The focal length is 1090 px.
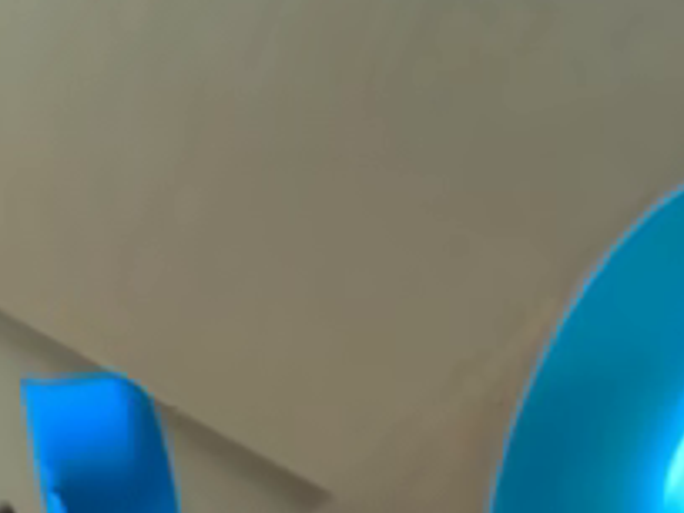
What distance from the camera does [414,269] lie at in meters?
0.862

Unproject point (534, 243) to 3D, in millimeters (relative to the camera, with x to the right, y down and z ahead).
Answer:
(136, -10, 805)

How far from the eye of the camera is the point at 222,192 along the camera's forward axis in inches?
34.11

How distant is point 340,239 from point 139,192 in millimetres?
175

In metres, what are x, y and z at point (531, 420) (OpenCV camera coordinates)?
(0.076, 0.067, 0.453)

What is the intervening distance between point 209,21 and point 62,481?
1.473 ft

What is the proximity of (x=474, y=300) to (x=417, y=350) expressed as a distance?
84 mm

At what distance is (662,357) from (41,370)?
0.763 metres

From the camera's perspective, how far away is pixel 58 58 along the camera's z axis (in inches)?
32.24

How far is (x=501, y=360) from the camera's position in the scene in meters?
0.862

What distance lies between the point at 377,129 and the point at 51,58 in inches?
10.20

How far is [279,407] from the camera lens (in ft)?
3.435

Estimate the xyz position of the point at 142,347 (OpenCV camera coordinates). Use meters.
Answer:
(-0.196, 0.088, 1.051)

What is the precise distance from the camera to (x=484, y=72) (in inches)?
28.21

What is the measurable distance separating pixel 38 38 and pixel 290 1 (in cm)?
21.4

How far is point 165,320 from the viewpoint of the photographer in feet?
3.309

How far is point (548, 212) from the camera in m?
0.782

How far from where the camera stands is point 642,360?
449 mm
